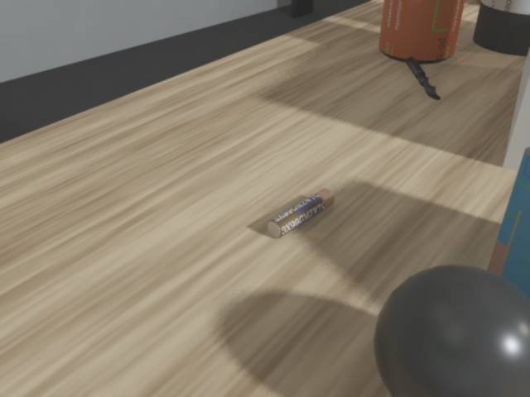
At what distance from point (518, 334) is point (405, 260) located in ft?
0.350

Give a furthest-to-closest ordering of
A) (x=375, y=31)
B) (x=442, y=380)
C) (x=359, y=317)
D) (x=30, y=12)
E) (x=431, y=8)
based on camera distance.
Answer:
(x=30, y=12)
(x=375, y=31)
(x=431, y=8)
(x=359, y=317)
(x=442, y=380)

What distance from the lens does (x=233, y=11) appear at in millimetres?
3259

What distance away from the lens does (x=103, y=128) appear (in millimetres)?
382

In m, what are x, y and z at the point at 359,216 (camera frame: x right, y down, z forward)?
(0.053, 0.010, 0.291)

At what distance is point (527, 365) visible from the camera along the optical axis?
0.152 m

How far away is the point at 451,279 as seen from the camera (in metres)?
0.167

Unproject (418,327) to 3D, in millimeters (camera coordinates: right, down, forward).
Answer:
(47, 40, 161)

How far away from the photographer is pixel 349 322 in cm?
22.5

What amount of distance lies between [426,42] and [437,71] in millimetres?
29

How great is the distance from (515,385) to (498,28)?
457 millimetres

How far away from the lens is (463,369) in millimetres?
151

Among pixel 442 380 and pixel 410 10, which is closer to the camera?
pixel 442 380

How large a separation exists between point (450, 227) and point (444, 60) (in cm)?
27.7

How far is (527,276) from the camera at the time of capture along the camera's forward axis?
0.726ft

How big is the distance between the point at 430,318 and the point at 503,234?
0.285 feet

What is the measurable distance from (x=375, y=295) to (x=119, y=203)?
15.4 cm

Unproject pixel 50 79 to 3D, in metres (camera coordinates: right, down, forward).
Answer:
(-0.999, -0.555, 2.429)

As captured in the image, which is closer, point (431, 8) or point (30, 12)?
point (431, 8)

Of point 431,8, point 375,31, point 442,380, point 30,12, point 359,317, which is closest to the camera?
point 442,380

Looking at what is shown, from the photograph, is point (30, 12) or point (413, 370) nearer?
point (413, 370)

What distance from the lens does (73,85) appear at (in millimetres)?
2370

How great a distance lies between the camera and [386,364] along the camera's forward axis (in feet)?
0.556
